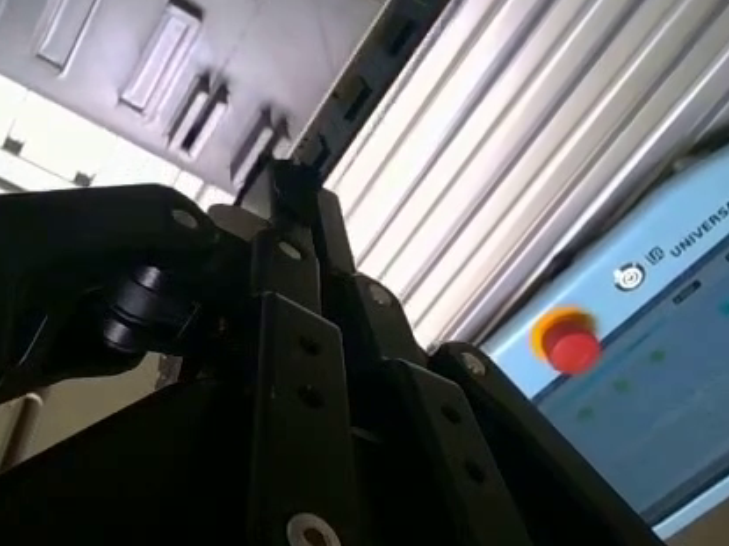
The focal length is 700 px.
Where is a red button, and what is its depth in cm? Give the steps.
Pixel: (571, 344)
Edge pixels: (548, 359), (595, 335)
Apparent span = √((595 − 548)² + (359 − 335)²) = 53 px
Actual span ≈ 2.8 cm
Depth = focal length × actual span ÷ apparent span = 700 × 2.8 ÷ 53 = 37.0 cm
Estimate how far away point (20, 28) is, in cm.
32.5
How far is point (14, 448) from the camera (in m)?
0.50
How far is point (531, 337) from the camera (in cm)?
39.8
